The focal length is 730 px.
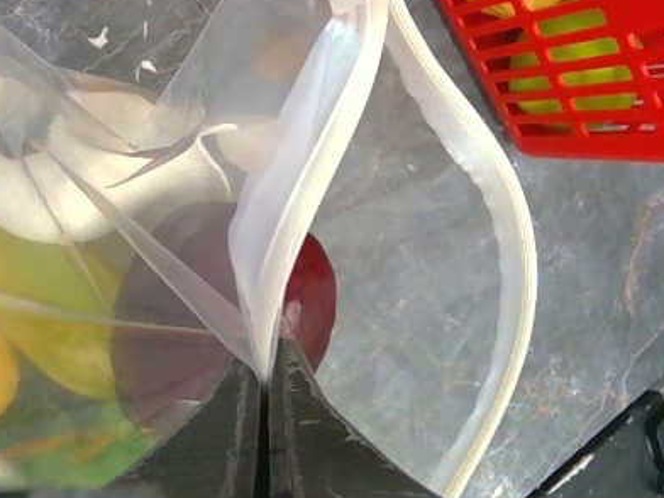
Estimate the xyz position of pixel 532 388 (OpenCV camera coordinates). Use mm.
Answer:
(127, 89, 475)

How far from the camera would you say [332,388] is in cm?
39.9

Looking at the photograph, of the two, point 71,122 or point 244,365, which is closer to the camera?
point 244,365

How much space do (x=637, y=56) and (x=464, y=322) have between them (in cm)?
17.7

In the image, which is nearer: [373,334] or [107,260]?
[107,260]

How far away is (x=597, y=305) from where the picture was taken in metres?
0.50

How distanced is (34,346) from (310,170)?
0.610ft

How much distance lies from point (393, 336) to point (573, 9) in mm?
191

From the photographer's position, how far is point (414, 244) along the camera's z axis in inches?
16.75

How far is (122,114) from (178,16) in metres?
0.06

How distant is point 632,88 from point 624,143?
3.6cm

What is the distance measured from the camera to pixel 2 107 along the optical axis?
0.994ft

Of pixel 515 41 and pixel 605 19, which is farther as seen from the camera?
pixel 515 41

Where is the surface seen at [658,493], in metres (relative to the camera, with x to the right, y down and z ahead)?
(0.232, 0.175, 0.537)

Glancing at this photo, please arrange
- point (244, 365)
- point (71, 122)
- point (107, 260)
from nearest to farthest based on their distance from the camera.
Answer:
point (244, 365), point (107, 260), point (71, 122)

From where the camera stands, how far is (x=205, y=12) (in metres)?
0.36

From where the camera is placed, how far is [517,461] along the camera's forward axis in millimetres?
470

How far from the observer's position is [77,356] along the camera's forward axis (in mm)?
265

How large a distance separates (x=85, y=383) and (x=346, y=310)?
0.17 metres

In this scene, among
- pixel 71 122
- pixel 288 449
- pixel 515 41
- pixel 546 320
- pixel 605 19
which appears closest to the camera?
pixel 288 449

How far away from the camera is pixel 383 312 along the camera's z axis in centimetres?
41.5

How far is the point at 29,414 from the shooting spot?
0.876ft

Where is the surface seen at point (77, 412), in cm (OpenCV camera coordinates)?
(-9.7, 6.2, 27.0)
